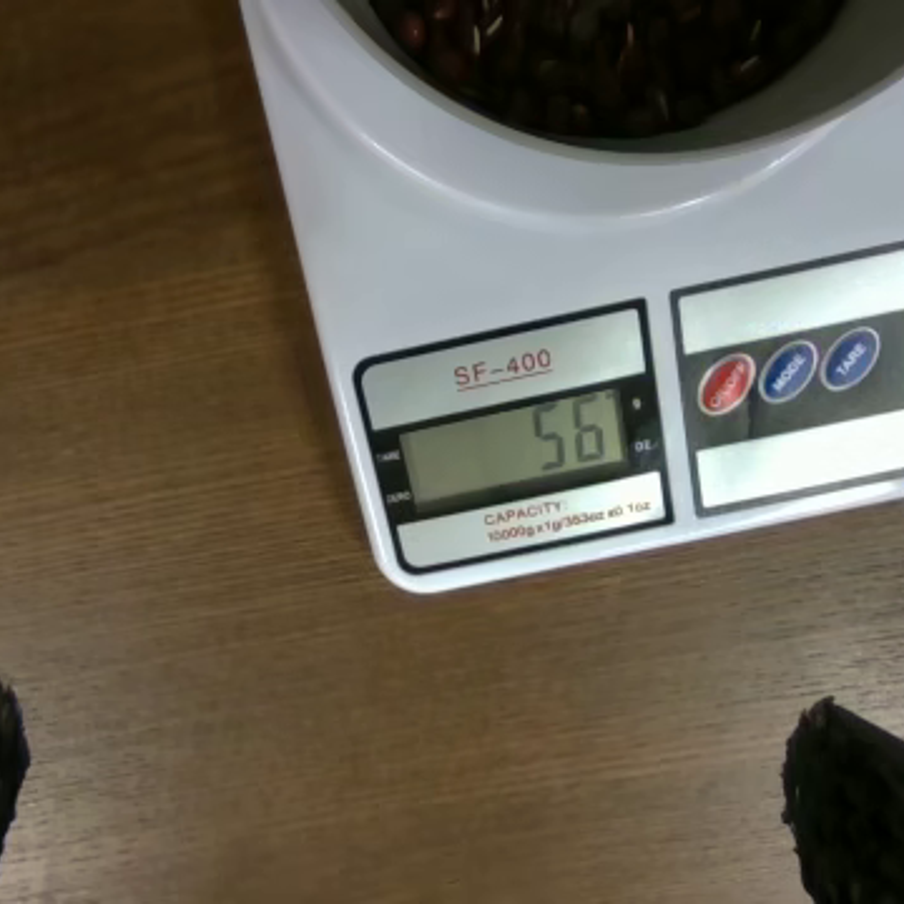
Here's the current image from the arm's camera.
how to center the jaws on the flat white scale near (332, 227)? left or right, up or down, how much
0.019m left / 0.038m up
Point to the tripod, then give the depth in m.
I don't see any tripod in this image.
